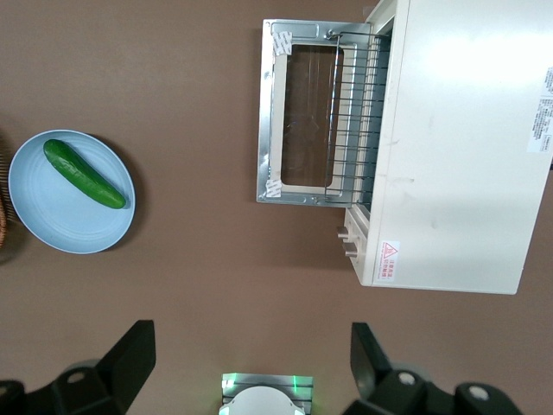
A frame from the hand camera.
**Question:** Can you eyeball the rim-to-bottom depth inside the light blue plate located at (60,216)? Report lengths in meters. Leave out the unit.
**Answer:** 0.020

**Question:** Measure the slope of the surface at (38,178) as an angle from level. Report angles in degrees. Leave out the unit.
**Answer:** 12

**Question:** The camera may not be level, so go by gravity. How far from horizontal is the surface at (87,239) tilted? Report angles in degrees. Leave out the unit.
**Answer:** 26

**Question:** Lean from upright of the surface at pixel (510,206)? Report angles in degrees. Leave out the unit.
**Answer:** 89

